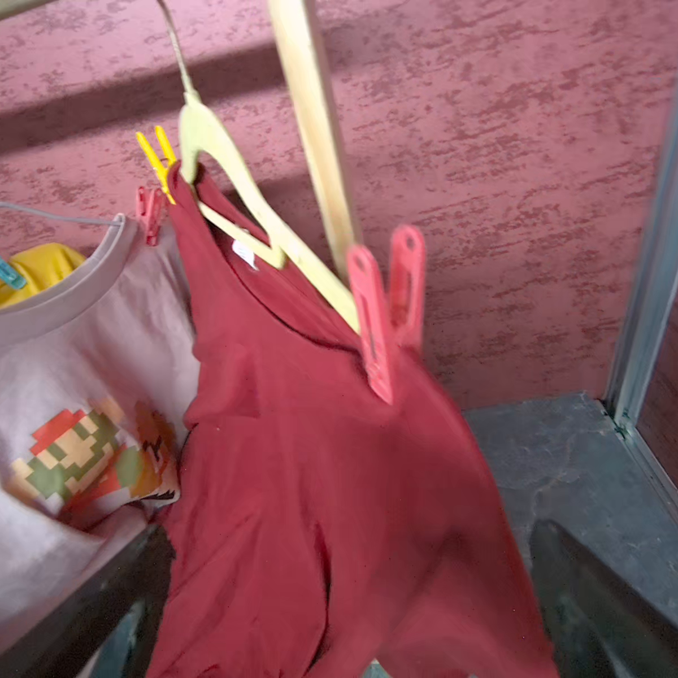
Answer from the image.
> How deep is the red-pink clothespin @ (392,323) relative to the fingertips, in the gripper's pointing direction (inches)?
2.1 inches.
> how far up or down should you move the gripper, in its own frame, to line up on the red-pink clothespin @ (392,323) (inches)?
Up 1.3 inches.
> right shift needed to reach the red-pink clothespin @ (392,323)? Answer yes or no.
Yes.
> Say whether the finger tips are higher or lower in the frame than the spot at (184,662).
Higher.
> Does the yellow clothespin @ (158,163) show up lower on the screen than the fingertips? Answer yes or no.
No.
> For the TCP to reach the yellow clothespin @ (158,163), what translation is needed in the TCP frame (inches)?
Left 6.0 inches, up 2.5 inches, forward 10.5 inches.
